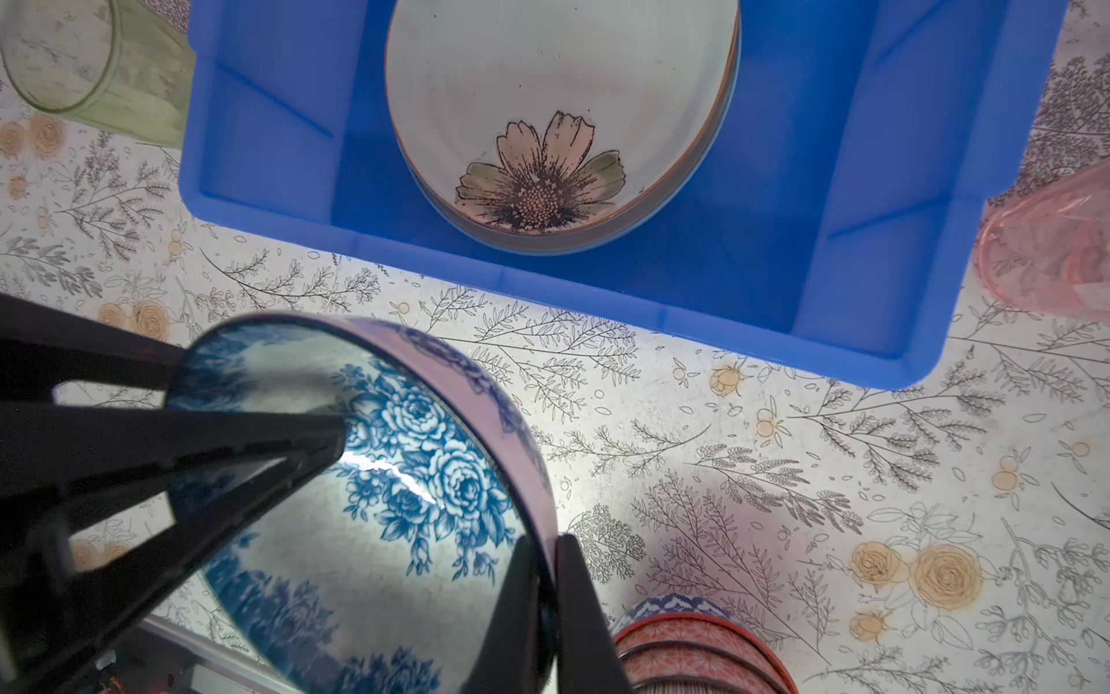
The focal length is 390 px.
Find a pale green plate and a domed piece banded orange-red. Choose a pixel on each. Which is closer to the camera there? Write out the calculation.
Pale green plate: at (541, 90), depth ≈ 23.2 cm
Domed piece banded orange-red: at (684, 649), depth ≈ 19.6 cm
Comparison: 19.6 < 23.2
Answer: domed piece banded orange-red
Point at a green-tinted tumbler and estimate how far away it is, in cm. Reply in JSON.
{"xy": [90, 73], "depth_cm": 22.1}
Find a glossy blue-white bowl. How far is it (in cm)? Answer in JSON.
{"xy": [421, 480], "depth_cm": 14.3}
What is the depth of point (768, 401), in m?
0.256
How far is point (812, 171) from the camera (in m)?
0.240
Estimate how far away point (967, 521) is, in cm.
24.1
